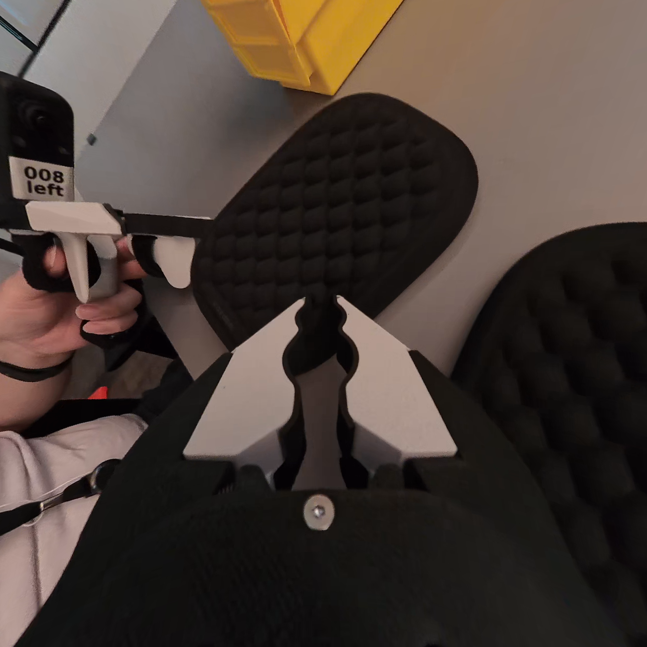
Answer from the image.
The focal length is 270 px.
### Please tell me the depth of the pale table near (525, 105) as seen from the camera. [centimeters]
I'd estimate 15.4 cm.

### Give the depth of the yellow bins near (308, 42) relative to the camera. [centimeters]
Depth: 19.7 cm.

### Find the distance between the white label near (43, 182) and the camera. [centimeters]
Its depth is about 21.6 cm.

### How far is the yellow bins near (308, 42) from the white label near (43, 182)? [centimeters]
About 23.1 cm.

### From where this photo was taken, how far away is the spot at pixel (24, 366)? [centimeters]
27.6 cm from the camera.

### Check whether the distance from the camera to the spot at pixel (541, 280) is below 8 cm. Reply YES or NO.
NO

